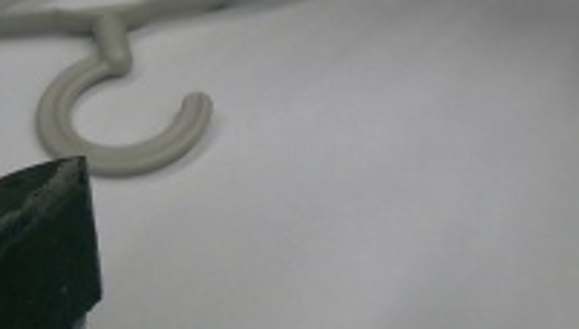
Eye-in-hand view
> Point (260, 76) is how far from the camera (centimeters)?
27.3
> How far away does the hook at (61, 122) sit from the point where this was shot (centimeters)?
24.1
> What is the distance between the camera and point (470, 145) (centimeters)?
25.5
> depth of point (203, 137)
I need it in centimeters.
24.6
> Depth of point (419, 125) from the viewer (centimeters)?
26.0
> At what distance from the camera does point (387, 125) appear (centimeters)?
25.9
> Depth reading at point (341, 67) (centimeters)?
28.2
